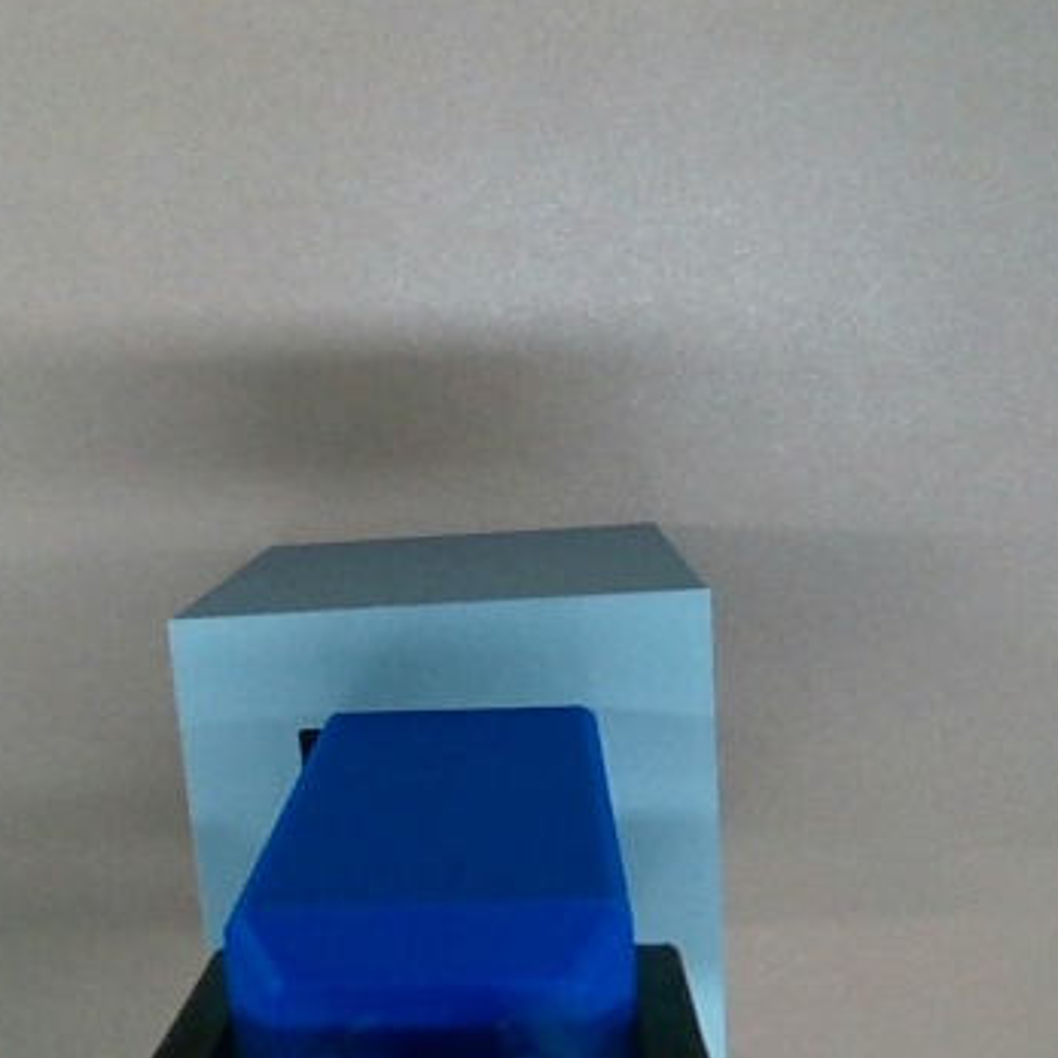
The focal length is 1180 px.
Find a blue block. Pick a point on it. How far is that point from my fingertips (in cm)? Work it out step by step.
Where the fingertips would meet: pixel (455, 976), depth ≈ 15.5 cm
Blue block: pixel (431, 949), depth ≈ 12.9 cm
Ahead = object depth - fingertip depth = 12.9 - 15.5 = -2.6 cm
Right of the fingertips ≈ -0.1 cm
Down from the fingertips ≈ -1.2 cm
Distance = sqrt(ahead^2 + right^2 + down^2) = sqrt((-2.6)^2 + (-0.1)^2 + (-1.2)^2) = 2.9 cm
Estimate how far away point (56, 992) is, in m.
0.289
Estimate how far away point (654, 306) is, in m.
0.264
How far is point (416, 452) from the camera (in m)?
0.269
